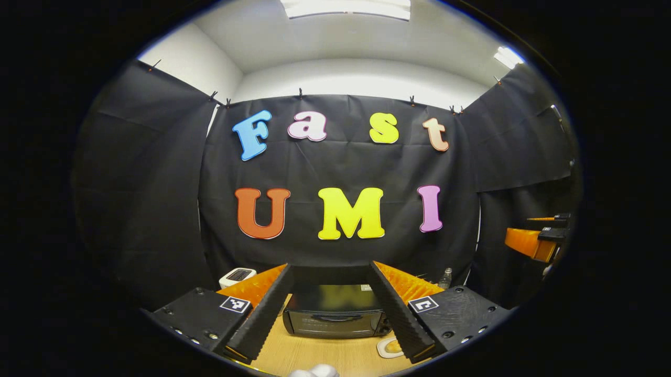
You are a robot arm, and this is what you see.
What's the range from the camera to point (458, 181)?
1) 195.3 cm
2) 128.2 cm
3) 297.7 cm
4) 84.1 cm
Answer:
4)
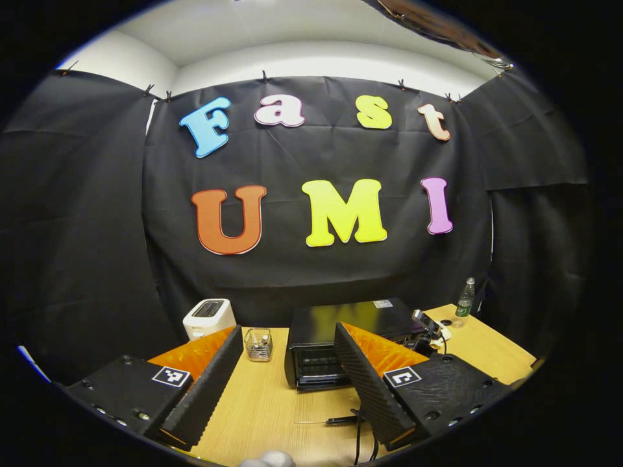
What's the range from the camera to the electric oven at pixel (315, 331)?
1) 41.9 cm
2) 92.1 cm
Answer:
1)
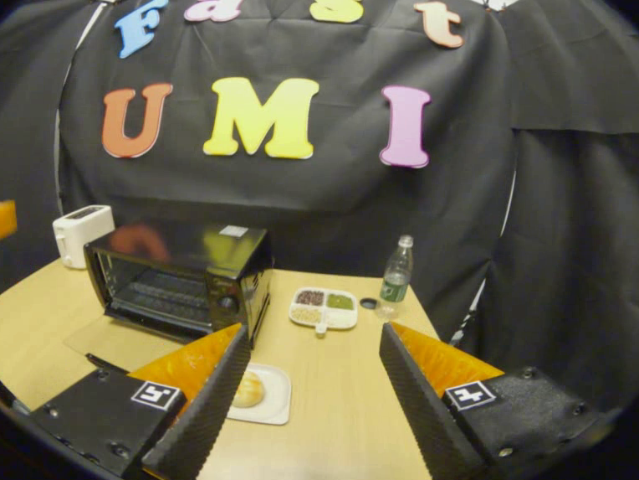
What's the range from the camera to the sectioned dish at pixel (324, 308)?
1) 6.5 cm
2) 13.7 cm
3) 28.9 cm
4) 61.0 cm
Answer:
4)
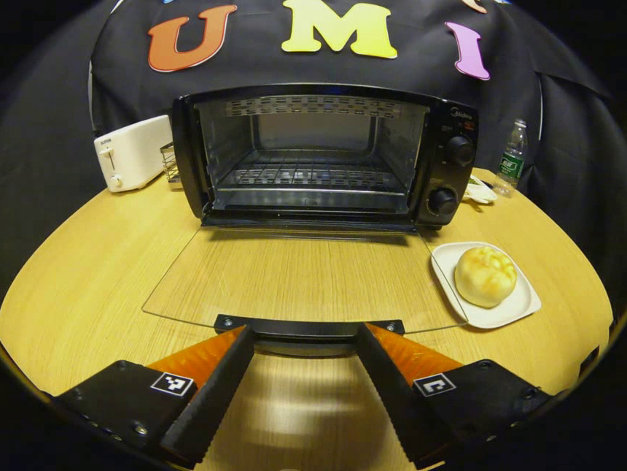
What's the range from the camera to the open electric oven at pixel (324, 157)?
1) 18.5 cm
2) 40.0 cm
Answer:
2)
